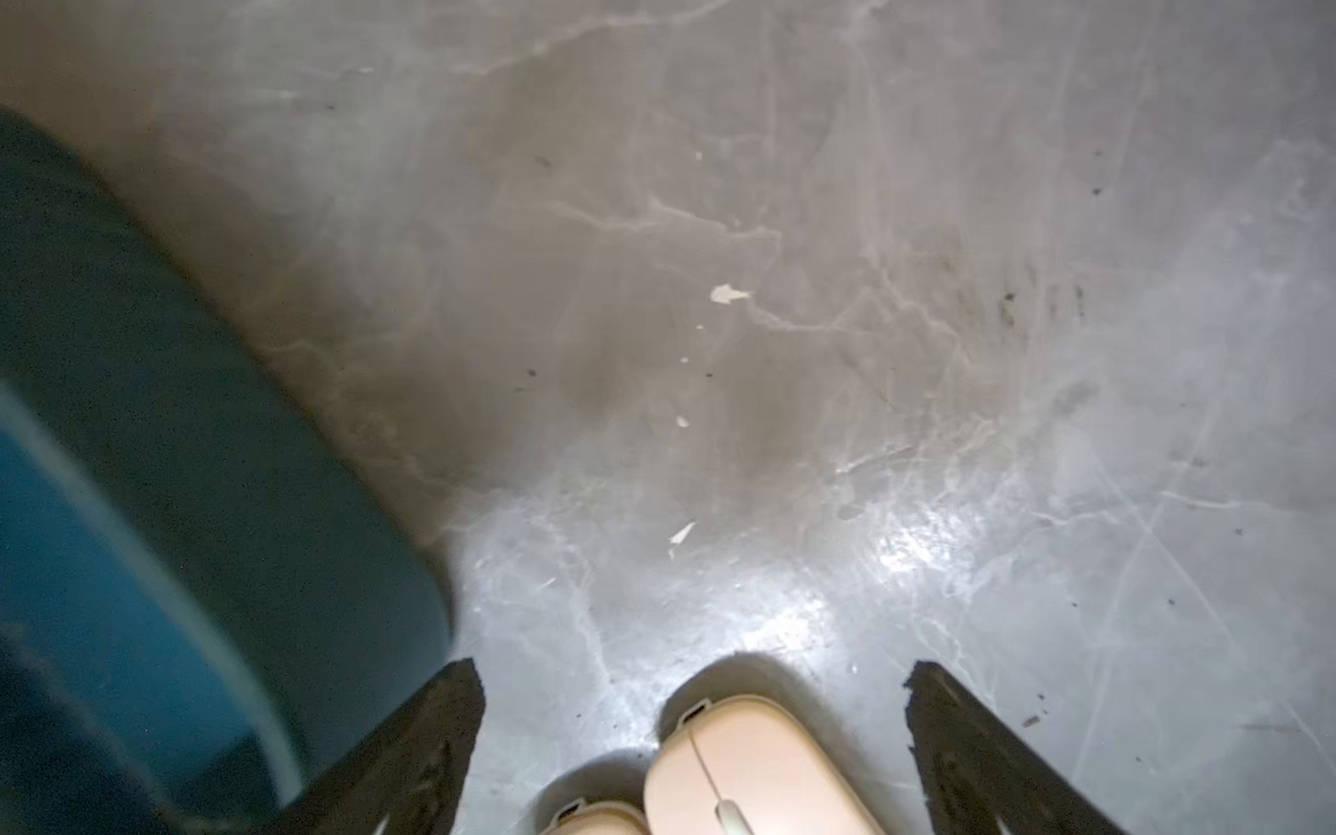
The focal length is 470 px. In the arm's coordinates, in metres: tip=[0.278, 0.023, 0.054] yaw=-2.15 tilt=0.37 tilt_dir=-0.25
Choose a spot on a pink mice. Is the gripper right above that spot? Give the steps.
Pink mice: pixel (753, 766)
Where the gripper would land: (700, 575)
Offset right in the image ≈ 0.017 m
Offset up in the image ≈ -0.055 m
Image right, in the arm's axes = (cos(yaw), sin(yaw)) = (cos(-2.15), sin(-2.15)) = (-0.547, -0.837)
Image up, in the arm's axes = (-sin(yaw), cos(yaw)) = (0.837, -0.547)
Move = offset right · image right + offset up · image up = 0.017 · (-0.547, -0.837) + (-0.055) · (0.837, -0.547) = (-0.055, 0.016) m
Target = tip + move = (0.278, 0.023) + (-0.055, 0.016) = (0.223, 0.039) m
Distance to move = √((-0.055)² + 0.016²) = 0.057 m
Lined up (within 0.02 m)? 0.057 ≥ 0.02, so no
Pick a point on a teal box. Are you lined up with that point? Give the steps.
Teal box: pixel (145, 435)
Where the gripper would land: (700, 575)
Offset right in the image ≈ -0.106 m
Offset up in the image ≈ 0.047 m
Image right, in the arm's axes = (cos(yaw), sin(yaw)) = (cos(-2.15), sin(-2.15)) = (-0.547, -0.837)
Image up, in the arm's axes = (-sin(yaw), cos(yaw)) = (0.837, -0.547)
Move = offset right · image right + offset up · image up = -0.106 · (-0.547, -0.837) + 0.047 · (0.837, -0.547) = (0.097, 0.063) m
Target = tip + move = (0.278, 0.023) + (0.097, 0.063) = (0.375, 0.086) m
Distance to move = √(0.097² + 0.063²) = 0.116 m
Lined up (within 0.02 m)? 0.116 ≥ 0.02, so no
